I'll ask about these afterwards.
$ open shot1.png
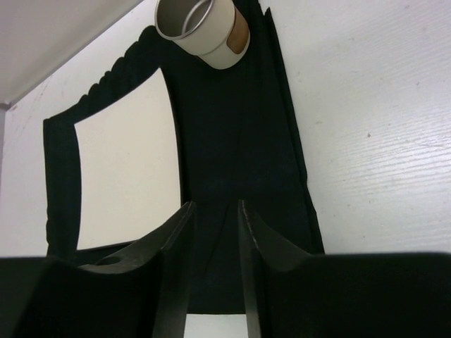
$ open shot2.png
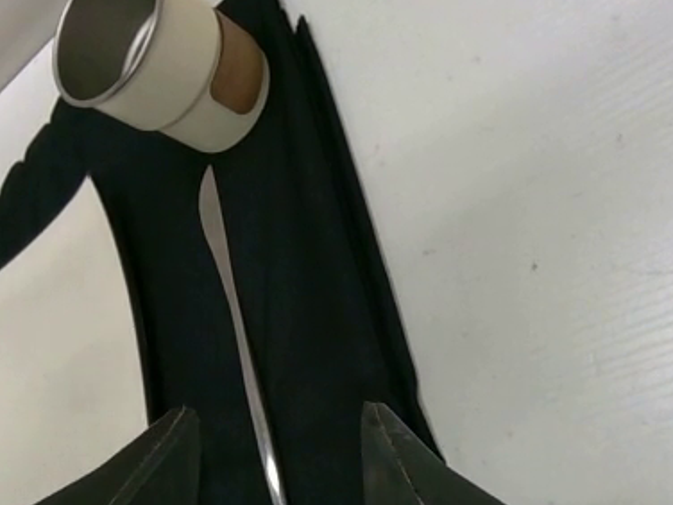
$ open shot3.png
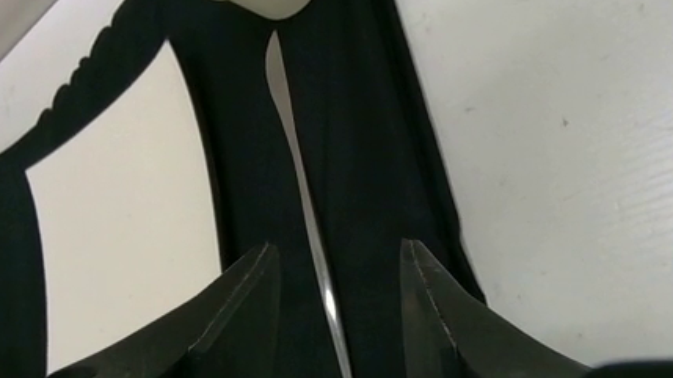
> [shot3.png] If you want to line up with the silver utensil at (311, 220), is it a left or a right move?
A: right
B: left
B: left
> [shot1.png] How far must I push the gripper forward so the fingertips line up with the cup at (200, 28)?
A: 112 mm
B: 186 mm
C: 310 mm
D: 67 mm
B: 186 mm
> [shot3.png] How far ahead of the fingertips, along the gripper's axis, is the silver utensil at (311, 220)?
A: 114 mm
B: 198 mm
A: 114 mm
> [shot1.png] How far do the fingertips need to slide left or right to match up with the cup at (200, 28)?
18 mm left.
